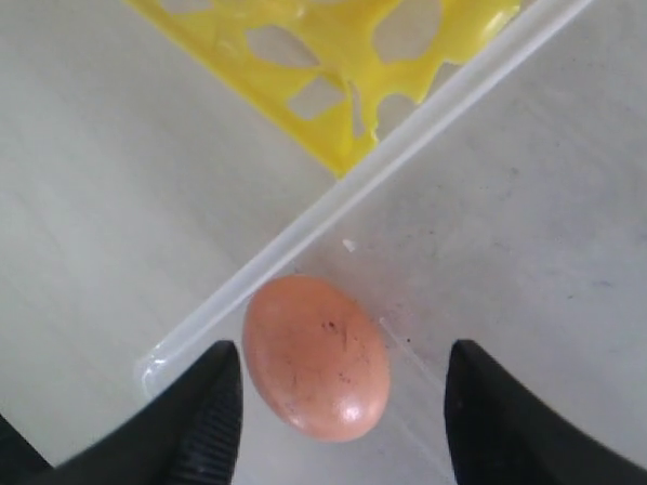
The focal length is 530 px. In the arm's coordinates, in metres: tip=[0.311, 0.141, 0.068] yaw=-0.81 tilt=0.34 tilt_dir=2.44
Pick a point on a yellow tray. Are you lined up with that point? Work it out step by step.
Yellow tray: pixel (337, 65)
Going straight down, the gripper lands at: (410, 252)
Offset right in the picture ≈ -0.029 m
Offset up in the picture ≈ 0.061 m
Picture right, in the arm's axes = (cos(yaw), sin(yaw)) = (cos(-0.81), sin(-0.81)) = (0.689, -0.724)
Picture up, in the arm's axes = (-sin(yaw), cos(yaw)) = (0.724, 0.689)
Move = offset right × picture right + offset up × picture up = -0.029 × (0.689, -0.724) + 0.061 × (0.724, 0.689) = (0.024, 0.063) m
Goal = tip + move = (0.311, 0.141) + (0.024, 0.063) = (0.335, 0.204) m
Distance to move = √(0.024² + 0.063²) = 0.067 m
Lined up (within 0.02 m)? 0.067 ≥ 0.02, so no
